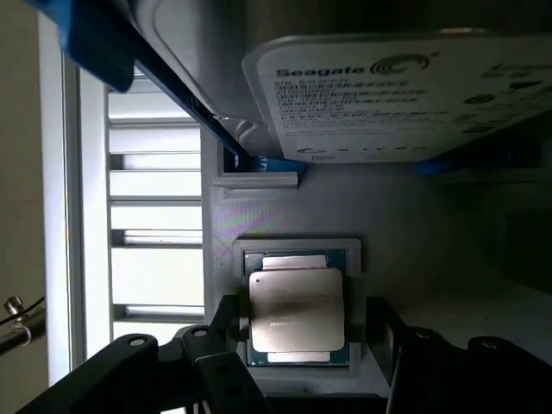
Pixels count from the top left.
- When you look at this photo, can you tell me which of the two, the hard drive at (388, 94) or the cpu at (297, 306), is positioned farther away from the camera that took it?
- the cpu
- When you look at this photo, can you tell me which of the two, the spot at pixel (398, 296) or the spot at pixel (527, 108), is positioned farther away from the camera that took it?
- the spot at pixel (398, 296)
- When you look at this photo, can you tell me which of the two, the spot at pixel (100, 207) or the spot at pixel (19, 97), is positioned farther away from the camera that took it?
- the spot at pixel (19, 97)
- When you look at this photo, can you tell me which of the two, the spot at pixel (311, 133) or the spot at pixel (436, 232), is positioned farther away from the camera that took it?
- the spot at pixel (436, 232)
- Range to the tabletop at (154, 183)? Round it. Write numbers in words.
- eighteen centimetres
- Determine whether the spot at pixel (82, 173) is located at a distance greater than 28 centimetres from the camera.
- nope
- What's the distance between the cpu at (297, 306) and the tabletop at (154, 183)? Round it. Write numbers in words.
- ten centimetres
